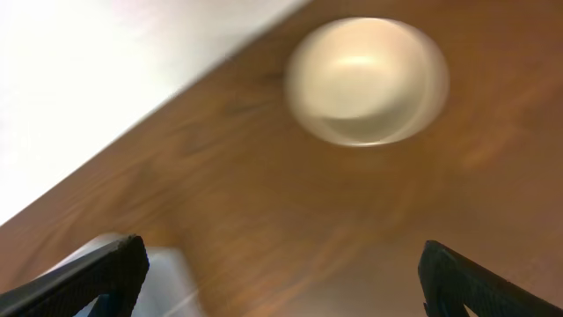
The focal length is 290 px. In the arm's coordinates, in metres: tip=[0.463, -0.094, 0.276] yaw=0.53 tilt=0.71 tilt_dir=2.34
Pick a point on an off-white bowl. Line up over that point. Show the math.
Off-white bowl: pixel (366, 84)
Where the gripper would land: (324, 240)
Error right in the image ≈ 0.067 m
Error up in the image ≈ 0.207 m
Image right, in the arm's axes = (cos(yaw), sin(yaw)) = (cos(0.53), sin(0.53)) = (0.863, 0.506)
Image up, in the arm's axes = (-sin(yaw), cos(yaw)) = (-0.506, 0.863)
Move = error right × image right + error up × image up = 0.067 × (0.863, 0.506) + 0.207 × (-0.506, 0.863) = (-0.047, 0.213) m
New position = tip + move = (0.463, -0.094) + (-0.047, 0.213) = (0.416, 0.119) m
Distance to move = √((-0.047)² + 0.213²) = 0.218 m
Lined up before moving (within 0.02 m)? 0.218 ≥ 0.02, so no
